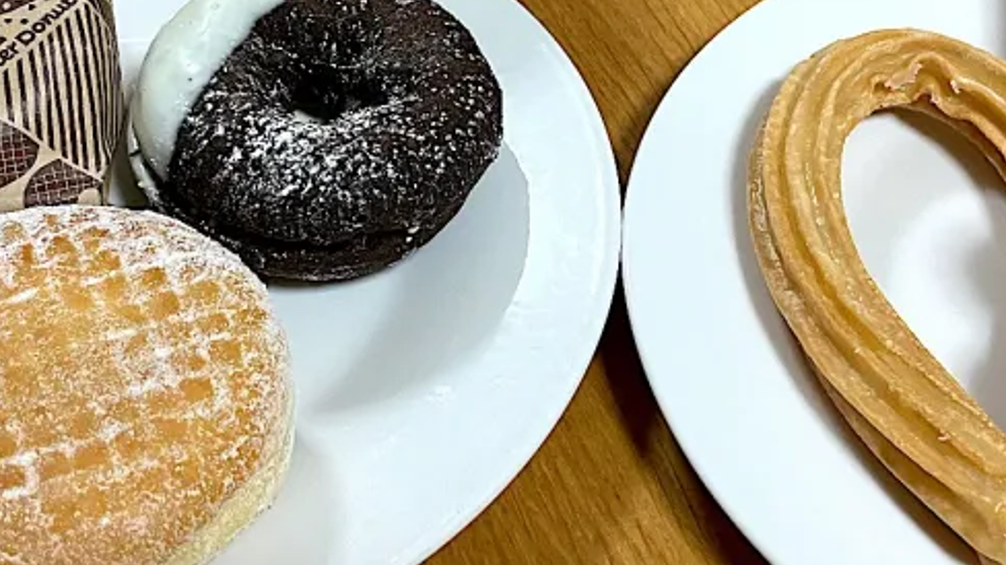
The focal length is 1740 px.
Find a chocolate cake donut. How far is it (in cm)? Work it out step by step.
Position in the image: (312, 122)
Opposite edges: (130, 118), (497, 122)
Size in the image = sqrt((497 - 130)^2 + (122 - 118)^2) = 367 px
Physical size ≈ 7.6 cm
Depth = focal length * physical size / size in the image = 1740 * 7.6 / 367 = 36.0 cm
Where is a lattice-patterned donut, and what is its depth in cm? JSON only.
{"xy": [42, 429], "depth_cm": 30.8}
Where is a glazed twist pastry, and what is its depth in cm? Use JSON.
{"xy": [881, 357], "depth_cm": 33.7}
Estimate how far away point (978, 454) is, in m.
0.323
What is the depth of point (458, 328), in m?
0.351
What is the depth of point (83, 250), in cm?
33.4
